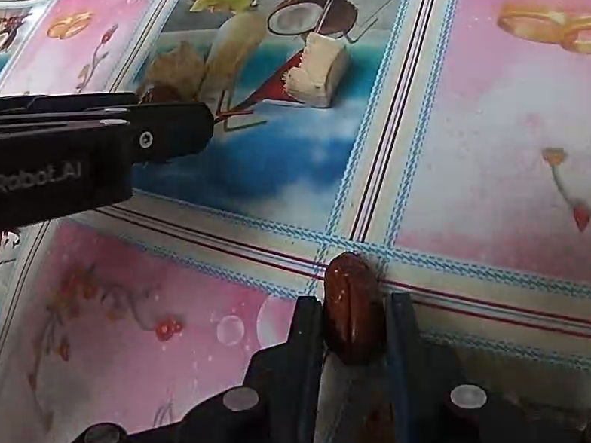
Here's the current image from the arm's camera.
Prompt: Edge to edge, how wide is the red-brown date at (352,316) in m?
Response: about 0.016 m

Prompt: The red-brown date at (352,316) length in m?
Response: about 0.032 m

